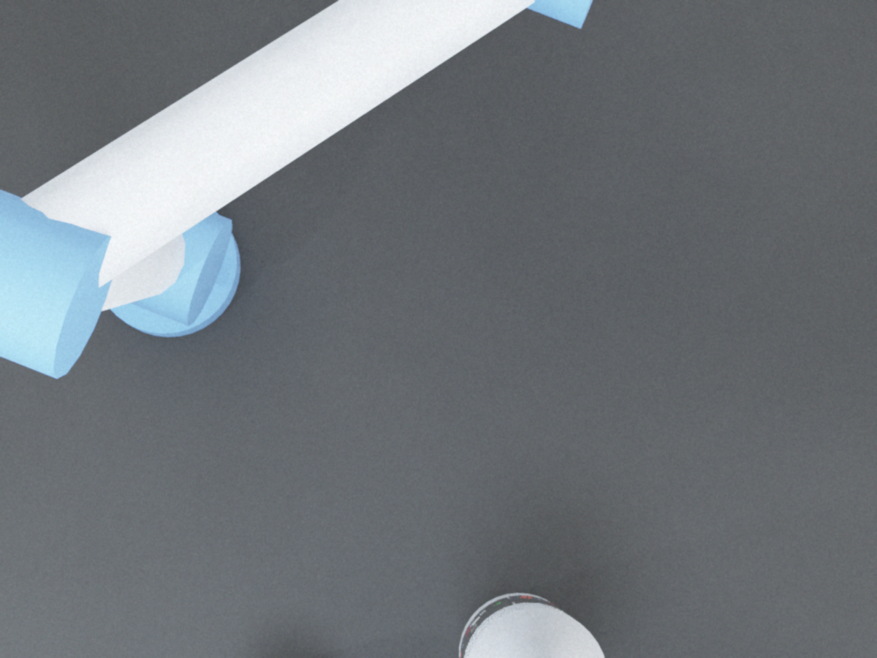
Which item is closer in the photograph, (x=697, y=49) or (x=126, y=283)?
(x=126, y=283)

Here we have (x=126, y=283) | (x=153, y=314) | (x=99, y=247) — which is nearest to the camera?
(x=99, y=247)

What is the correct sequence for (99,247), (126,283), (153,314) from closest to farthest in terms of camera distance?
(99,247) → (126,283) → (153,314)

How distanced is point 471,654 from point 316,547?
265mm

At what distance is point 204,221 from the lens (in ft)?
4.269

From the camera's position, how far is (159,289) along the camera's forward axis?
1256 mm

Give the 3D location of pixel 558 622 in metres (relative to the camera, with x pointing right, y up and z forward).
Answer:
(0.073, -0.178, 1.152)

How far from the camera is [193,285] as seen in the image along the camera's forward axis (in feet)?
4.221

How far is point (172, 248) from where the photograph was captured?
124.6cm

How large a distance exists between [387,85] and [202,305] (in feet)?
1.141

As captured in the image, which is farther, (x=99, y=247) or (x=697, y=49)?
(x=697, y=49)

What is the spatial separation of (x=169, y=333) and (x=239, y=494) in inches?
5.11

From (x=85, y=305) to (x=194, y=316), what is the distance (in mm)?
352

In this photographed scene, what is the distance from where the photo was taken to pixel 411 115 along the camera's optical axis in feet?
4.690

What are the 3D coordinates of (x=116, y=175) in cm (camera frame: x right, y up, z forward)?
(-16.6, 7.9, 98.0)

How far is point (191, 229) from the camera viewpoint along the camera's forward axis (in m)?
1.293

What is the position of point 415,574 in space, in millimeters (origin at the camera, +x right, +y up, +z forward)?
(-17, -180, 1396)

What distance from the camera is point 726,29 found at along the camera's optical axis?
1437 millimetres

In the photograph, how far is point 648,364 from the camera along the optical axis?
1412mm

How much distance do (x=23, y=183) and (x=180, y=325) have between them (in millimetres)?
169

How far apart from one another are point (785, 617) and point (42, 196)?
2.235 feet

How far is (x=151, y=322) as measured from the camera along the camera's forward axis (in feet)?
4.521
